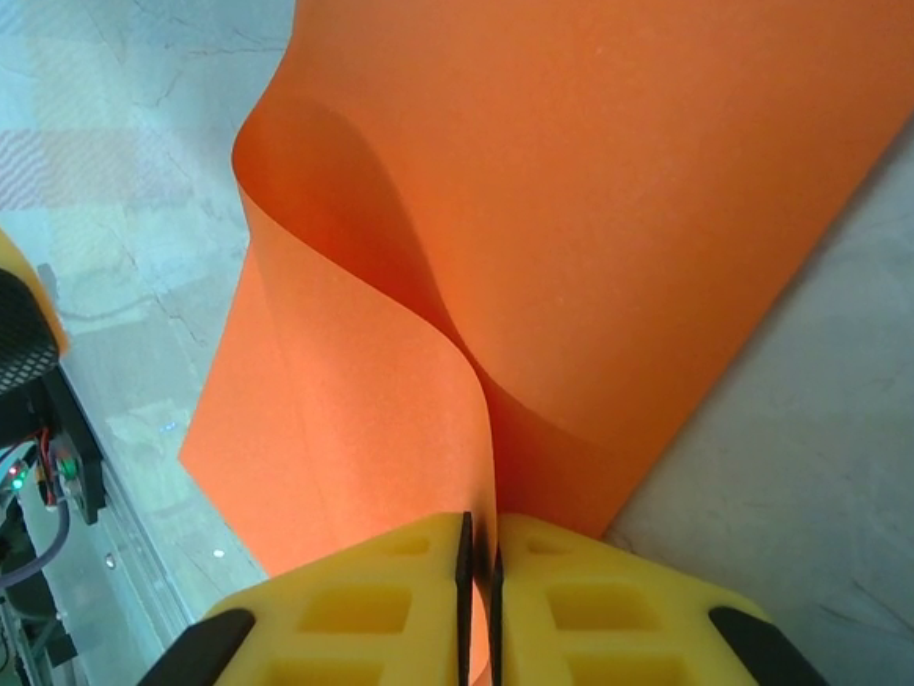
I'm the arm. In my wrist camera, how far is the orange paper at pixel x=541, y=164 above or below where I'm pointing?

5.5 centimeters up

The orange paper, left or right of the fingertips, and how much?

0.7 centimeters right

remaining end effector advance to the orange paper?

0.8 centimeters

